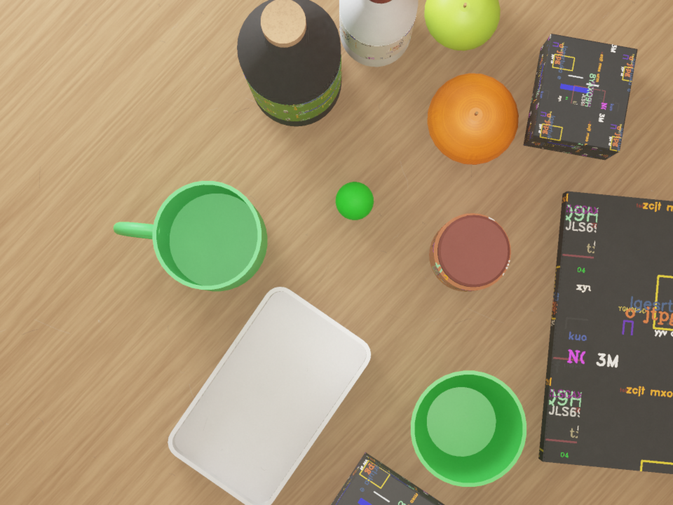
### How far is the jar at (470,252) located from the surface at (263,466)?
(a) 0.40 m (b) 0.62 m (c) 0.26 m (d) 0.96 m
(c)

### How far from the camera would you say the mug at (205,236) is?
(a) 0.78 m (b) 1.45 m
(b)

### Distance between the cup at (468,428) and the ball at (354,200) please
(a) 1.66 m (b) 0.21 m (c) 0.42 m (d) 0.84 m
(b)

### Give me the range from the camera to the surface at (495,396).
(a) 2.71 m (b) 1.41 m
(b)

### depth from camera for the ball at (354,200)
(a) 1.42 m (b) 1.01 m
(a)

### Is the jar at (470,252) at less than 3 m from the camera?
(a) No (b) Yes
(b)

